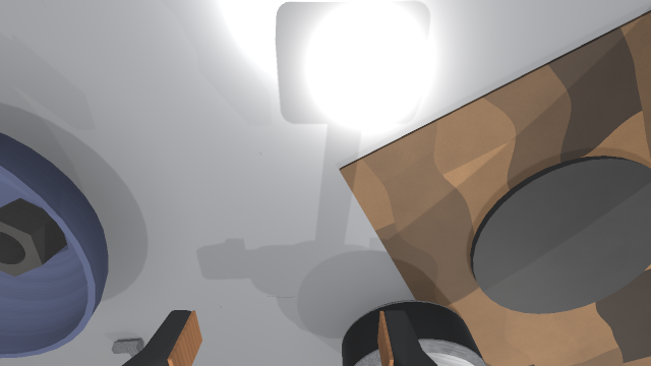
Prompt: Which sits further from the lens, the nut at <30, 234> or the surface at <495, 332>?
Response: surface at <495, 332>

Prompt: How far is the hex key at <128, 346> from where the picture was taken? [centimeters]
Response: 20.3

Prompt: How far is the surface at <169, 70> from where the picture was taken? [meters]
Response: 0.132

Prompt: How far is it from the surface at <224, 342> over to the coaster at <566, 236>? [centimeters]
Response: 22.1

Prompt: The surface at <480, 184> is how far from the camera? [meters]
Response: 0.156

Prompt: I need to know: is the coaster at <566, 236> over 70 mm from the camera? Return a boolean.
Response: True

